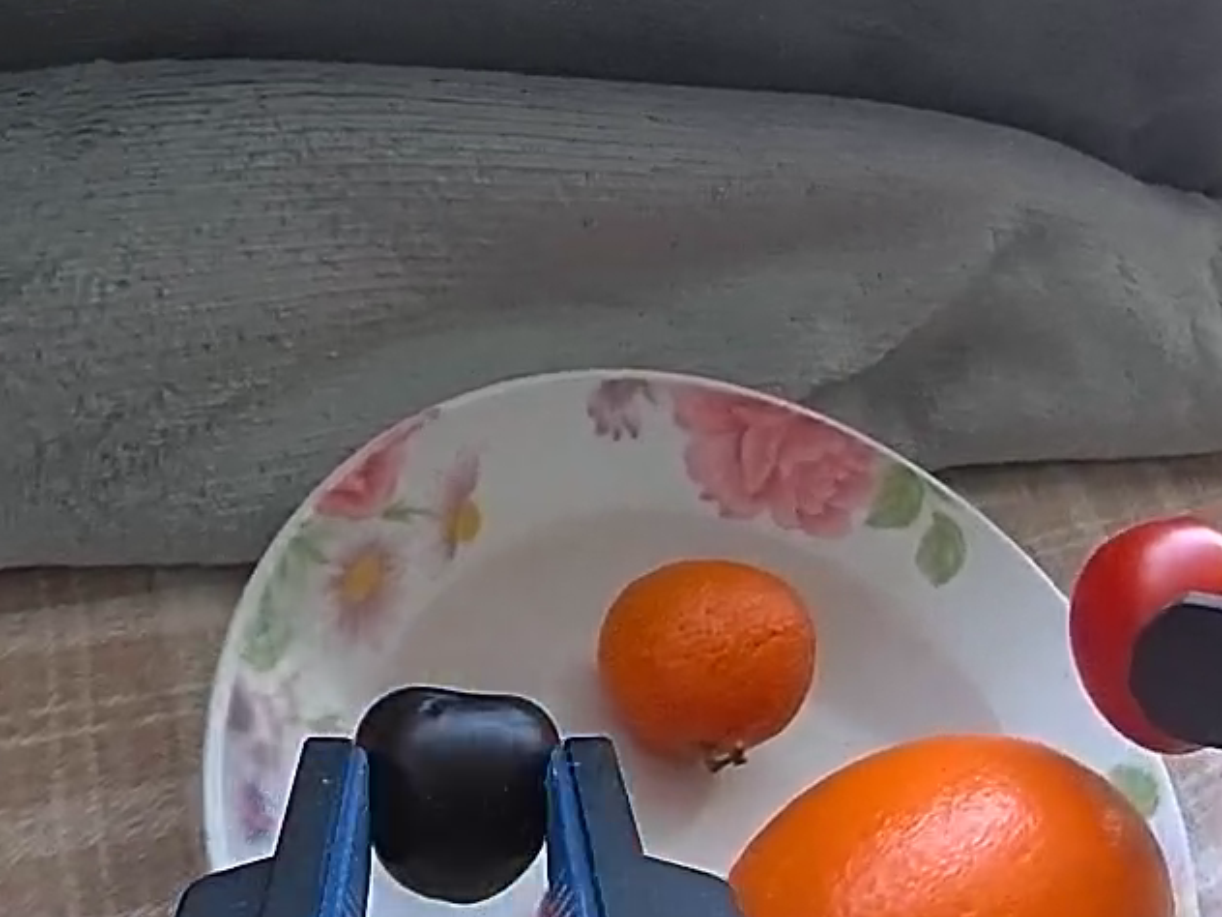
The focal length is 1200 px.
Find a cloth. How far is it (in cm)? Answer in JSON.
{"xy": [89, 312], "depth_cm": 17.9}
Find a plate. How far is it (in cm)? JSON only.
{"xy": [476, 538], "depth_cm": 20.9}
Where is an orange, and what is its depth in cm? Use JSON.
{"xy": [981, 888], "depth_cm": 13.7}
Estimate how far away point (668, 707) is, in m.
0.19
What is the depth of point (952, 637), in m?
0.23
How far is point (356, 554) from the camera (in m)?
0.19
